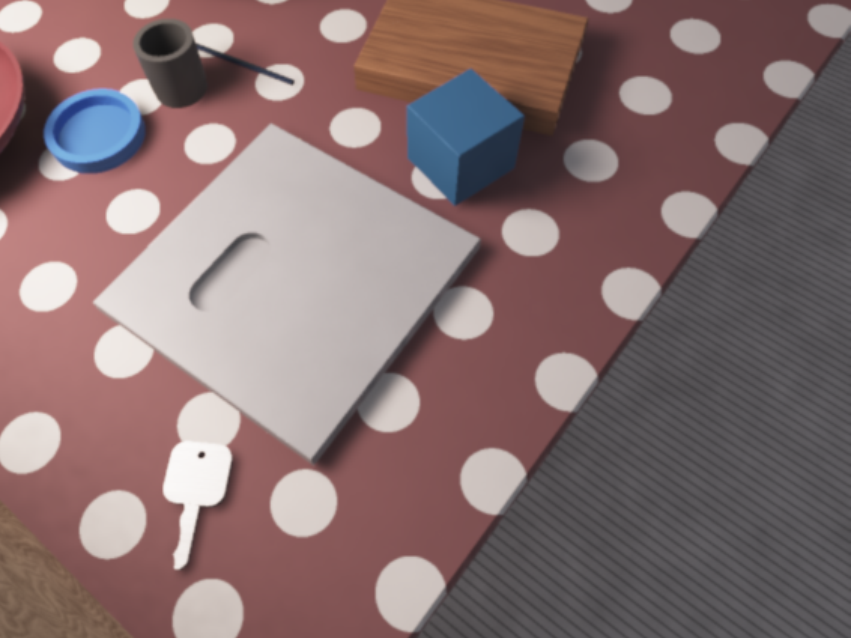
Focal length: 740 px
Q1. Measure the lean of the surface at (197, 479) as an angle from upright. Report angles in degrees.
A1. 90

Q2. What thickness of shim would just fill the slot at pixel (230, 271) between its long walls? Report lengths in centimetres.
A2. 2.2

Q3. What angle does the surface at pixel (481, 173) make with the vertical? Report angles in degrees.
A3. 0

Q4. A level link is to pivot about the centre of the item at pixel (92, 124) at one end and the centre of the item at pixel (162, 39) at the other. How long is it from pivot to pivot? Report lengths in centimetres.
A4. 5.7

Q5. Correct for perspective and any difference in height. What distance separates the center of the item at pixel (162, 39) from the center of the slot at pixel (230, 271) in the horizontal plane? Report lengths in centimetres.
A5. 14.1

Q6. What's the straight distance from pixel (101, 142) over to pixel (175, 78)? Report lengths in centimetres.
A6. 5.6

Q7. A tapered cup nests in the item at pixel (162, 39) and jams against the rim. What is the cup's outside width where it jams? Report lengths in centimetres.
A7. 2.6

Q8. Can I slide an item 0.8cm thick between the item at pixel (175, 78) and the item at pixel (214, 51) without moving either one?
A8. Yep

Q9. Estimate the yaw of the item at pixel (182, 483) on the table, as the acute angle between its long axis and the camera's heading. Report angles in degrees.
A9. 2

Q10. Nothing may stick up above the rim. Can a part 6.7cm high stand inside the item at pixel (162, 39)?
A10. Nope

